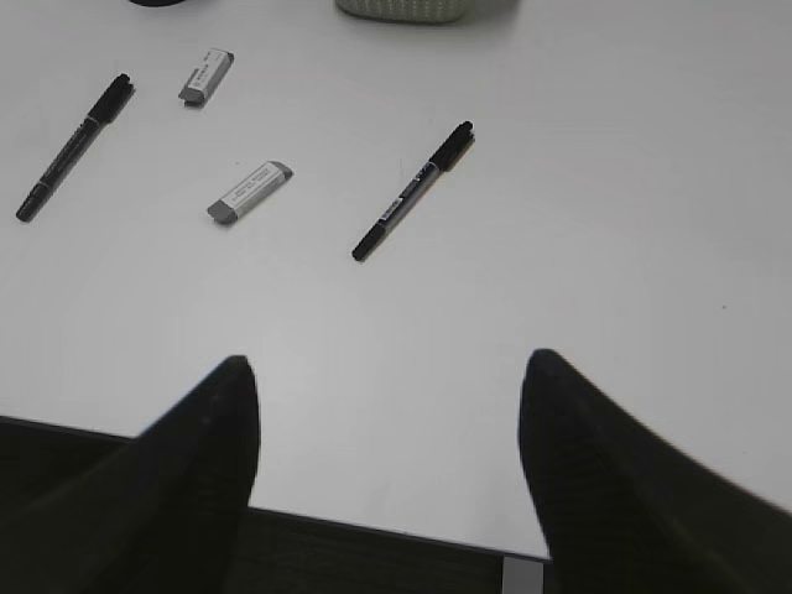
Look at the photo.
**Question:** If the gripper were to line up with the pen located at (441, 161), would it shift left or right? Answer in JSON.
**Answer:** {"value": "right"}

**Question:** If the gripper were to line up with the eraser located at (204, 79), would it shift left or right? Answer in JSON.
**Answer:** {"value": "left"}

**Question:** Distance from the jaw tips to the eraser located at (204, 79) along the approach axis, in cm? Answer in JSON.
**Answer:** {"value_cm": 38.7}

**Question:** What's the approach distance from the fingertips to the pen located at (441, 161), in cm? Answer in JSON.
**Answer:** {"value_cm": 31.8}

